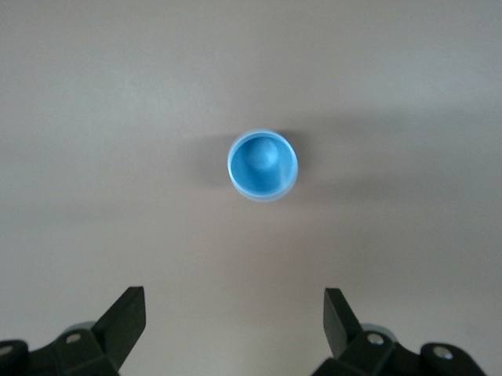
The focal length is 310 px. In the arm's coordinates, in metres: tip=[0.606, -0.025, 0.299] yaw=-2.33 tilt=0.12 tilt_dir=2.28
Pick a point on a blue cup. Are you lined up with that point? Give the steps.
Blue cup: at (262, 165)
Spot straight below the gripper: (248, 191)
Error right in the image ≈ 0.022 m
Error up in the image ≈ 0.040 m
Image right, in the arm's axes = (cos(yaw), sin(yaw)) = (cos(-2.33), sin(-2.33)) = (-0.688, -0.725)
Image up, in the arm's axes = (-sin(yaw), cos(yaw)) = (0.725, -0.688)
Move = error right · image right + error up · image up = 0.022 · (-0.688, -0.725) + 0.040 · (0.725, -0.688) = (0.014, -0.043) m
Target = tip + move = (0.606, -0.025) + (0.014, -0.043) = (0.620, -0.068) m
Distance to move = √(0.014² + (-0.043)²) = 0.045 m
Lined up (within 0.02 m)? 0.045 ≥ 0.02, so no
